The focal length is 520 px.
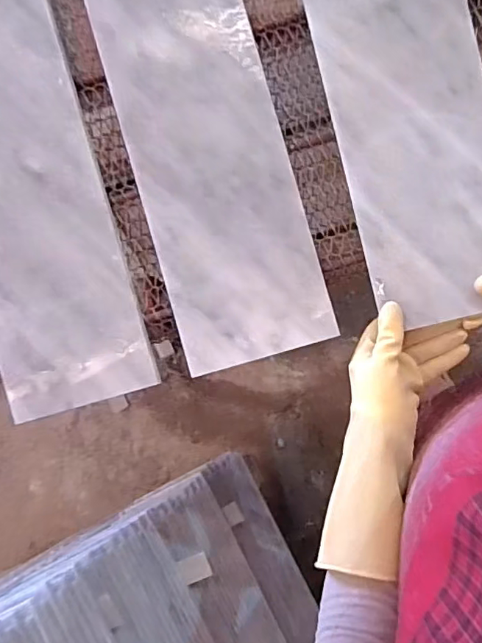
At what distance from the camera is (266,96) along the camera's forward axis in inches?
21.20

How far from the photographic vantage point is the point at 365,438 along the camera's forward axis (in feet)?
1.493

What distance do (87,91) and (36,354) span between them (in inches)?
11.16

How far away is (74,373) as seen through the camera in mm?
582

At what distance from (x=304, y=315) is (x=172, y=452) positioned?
1.001 metres

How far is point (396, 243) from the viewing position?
0.499 meters

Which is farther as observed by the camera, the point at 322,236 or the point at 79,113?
the point at 79,113

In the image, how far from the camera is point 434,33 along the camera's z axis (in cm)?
49.5

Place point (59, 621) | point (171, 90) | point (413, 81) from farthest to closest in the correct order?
point (59, 621) → point (171, 90) → point (413, 81)

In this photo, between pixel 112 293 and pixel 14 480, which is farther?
pixel 14 480

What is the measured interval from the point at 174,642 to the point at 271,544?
0.352 m

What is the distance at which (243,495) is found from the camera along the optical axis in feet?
3.541

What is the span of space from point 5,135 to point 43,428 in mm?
1042

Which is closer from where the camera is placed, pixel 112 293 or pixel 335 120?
pixel 335 120

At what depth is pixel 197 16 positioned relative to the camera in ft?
1.826

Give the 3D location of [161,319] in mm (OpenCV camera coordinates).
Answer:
(-74, -3, 580)

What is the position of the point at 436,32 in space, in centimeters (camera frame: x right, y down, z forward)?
(19.9, -29.1, 49.4)

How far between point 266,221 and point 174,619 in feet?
1.908

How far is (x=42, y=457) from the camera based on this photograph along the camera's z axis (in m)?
1.507

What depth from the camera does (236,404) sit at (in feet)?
4.477

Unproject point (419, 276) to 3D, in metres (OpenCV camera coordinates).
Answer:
(0.181, -0.045, 0.494)

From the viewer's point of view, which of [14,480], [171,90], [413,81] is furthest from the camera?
[14,480]

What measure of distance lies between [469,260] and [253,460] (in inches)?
39.17
